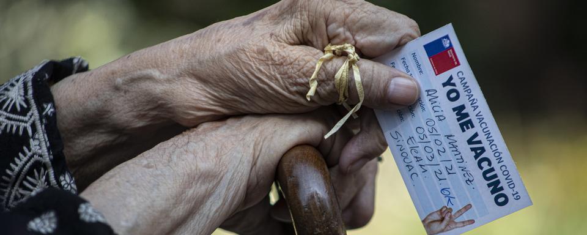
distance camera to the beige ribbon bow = 40 centimetres
